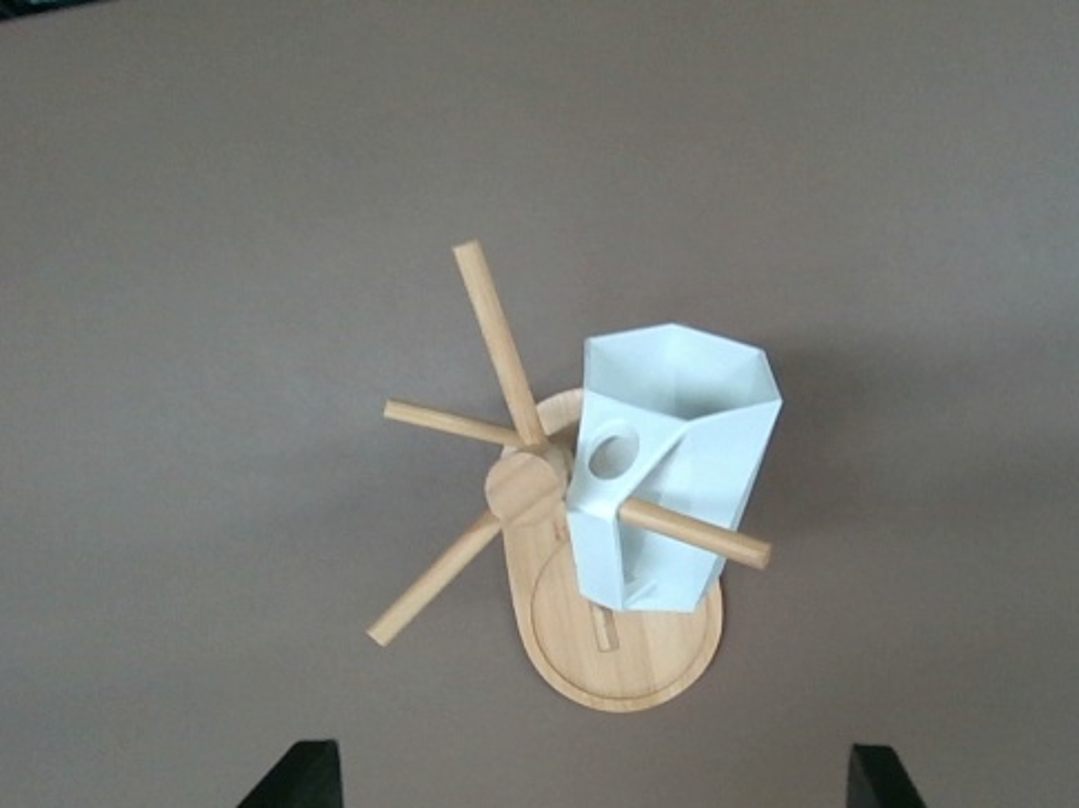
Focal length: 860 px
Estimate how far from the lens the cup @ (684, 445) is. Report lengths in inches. 12.7 in.
